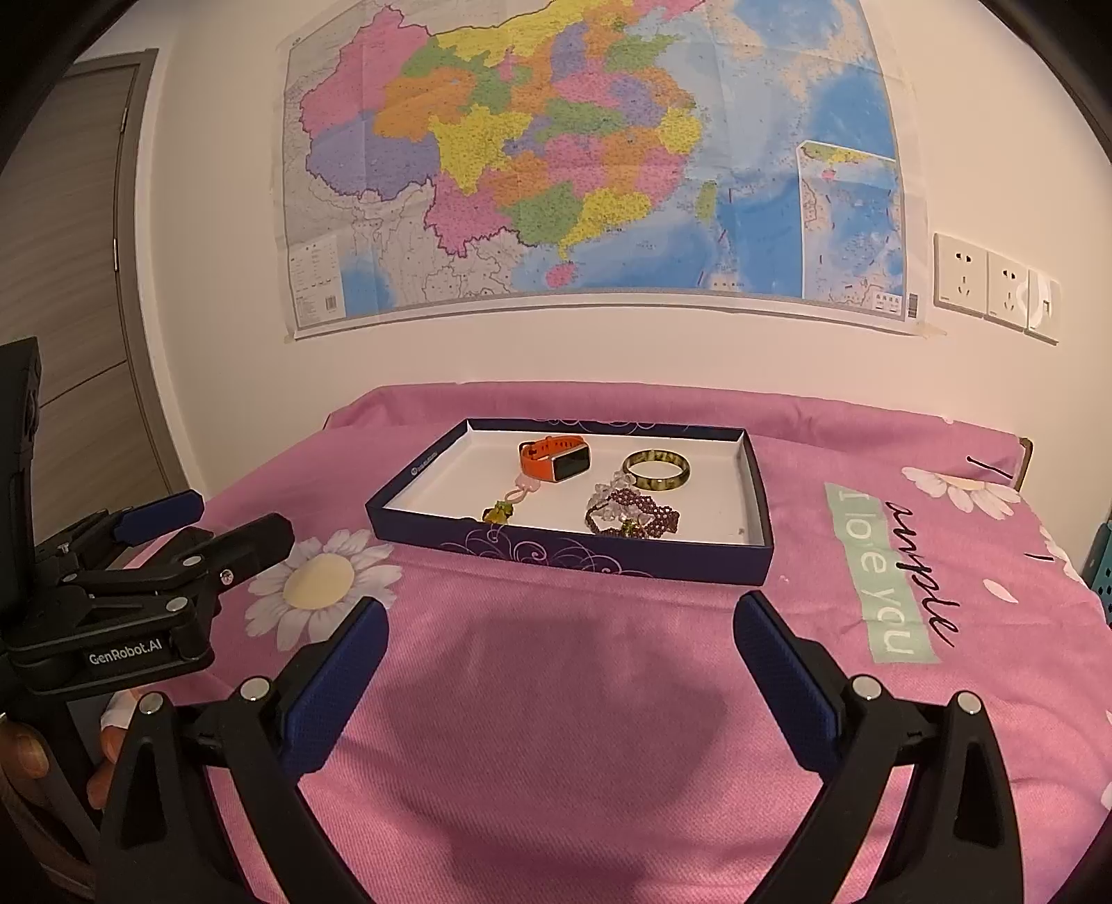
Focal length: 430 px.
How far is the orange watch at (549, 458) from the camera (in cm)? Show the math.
True span ≈ 6.3 cm
Opposite edges: (521, 461), (589, 456)
Span in the image = √((589 − 521)² + (461 − 456)²) = 68 px
Depth = focal length × true span / span in the image = 430 × 6.3 / 68 = 39.8 cm
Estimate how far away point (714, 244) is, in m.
0.389
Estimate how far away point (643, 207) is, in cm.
39.2
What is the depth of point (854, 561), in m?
0.249
